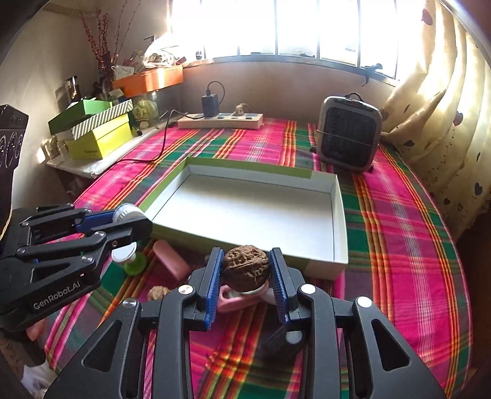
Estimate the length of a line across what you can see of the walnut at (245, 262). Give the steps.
Real size ~ 2.8 cm
Edges: (245, 245), (245, 292)
Size in pixels = 292 - 245 = 47 px
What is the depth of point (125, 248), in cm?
16.9
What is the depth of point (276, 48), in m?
0.460
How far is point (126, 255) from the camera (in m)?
0.163
